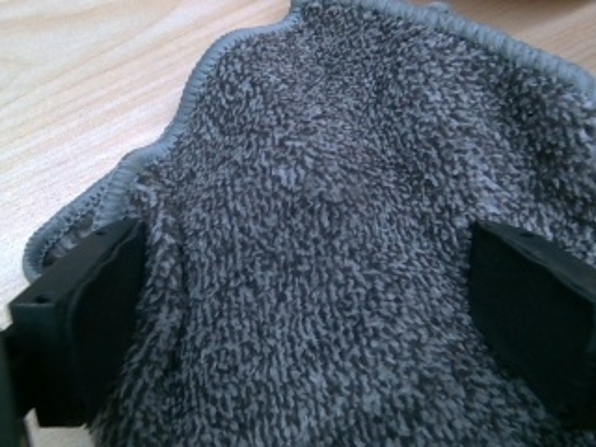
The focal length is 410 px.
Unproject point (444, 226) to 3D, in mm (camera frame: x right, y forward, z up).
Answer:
(33, 93, -1)

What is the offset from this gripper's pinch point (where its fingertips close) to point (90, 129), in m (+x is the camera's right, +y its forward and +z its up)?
(-0.068, 0.010, 0.037)

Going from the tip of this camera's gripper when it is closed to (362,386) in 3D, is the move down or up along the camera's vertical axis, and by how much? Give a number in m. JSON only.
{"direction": "down", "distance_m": 0.024}

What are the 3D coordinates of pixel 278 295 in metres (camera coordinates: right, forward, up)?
(-0.004, 0.086, -0.015)

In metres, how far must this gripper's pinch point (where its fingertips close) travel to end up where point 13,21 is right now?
0.134

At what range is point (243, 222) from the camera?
9.0 cm

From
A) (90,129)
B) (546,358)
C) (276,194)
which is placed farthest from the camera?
(90,129)

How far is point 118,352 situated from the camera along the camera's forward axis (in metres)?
0.073

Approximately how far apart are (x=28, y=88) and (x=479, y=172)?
0.139 m

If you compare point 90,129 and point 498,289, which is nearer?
point 498,289

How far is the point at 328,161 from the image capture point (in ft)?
0.314

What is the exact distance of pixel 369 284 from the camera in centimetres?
8.8

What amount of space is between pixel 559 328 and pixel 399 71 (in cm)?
6.7

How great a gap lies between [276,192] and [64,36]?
0.351 feet

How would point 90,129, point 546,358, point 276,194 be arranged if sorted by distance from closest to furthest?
point 546,358 → point 276,194 → point 90,129

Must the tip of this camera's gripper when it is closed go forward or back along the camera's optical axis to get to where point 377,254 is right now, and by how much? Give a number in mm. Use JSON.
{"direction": "back", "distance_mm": 24}

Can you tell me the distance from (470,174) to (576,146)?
0.075 ft

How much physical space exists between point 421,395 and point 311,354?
0.074 ft

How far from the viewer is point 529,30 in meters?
0.145

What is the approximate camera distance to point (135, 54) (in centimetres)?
13.5

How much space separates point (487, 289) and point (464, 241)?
0.012 m

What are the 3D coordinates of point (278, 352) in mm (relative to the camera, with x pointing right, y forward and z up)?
(-4, 81, -26)

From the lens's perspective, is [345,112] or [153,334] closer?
[153,334]

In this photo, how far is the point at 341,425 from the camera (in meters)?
0.077

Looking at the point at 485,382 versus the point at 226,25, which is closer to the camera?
the point at 485,382

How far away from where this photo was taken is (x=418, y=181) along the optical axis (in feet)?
0.316

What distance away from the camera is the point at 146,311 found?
81mm
